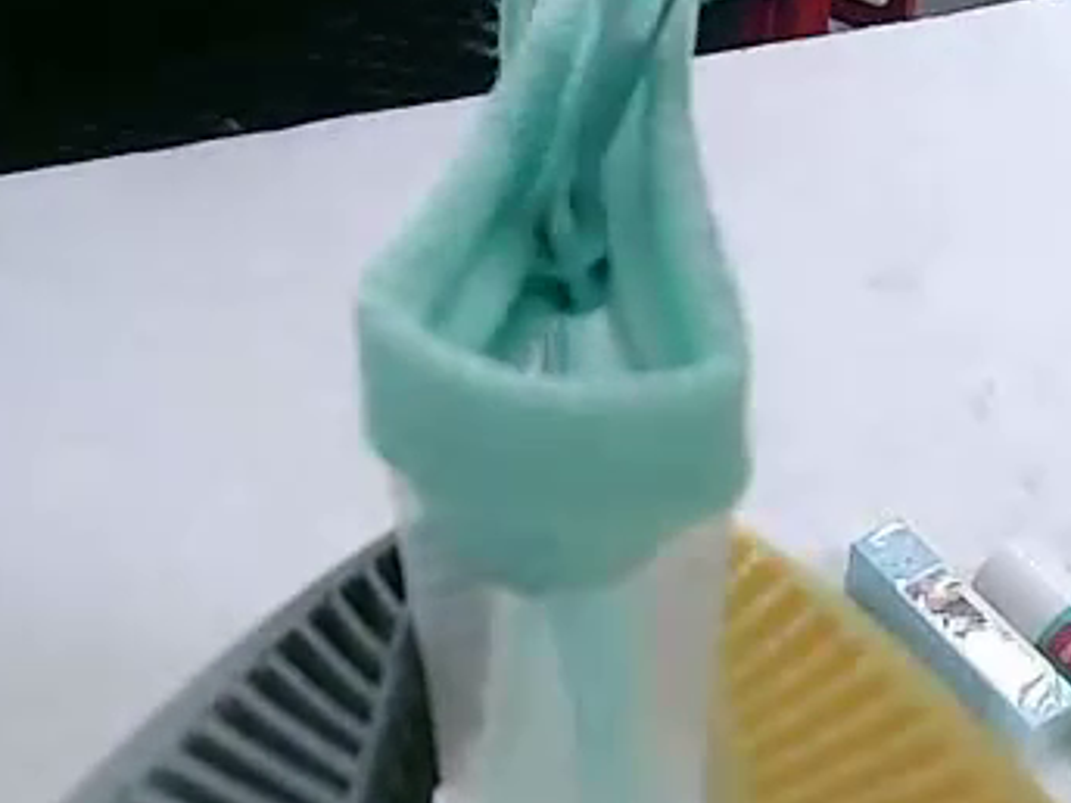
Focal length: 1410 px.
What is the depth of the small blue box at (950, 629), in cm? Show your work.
Actual span ≈ 5.3 cm
Opposite edges: (859, 538), (1050, 729)
Span in pixels = √((1050 - 859)² + (729 - 538)²) = 270 px
Depth = focal length × actual span / span in pixels = 1410 × 5.3 / 270 = 27.7 cm
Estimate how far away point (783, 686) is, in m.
0.111
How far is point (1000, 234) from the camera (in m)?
0.406
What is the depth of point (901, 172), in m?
0.425
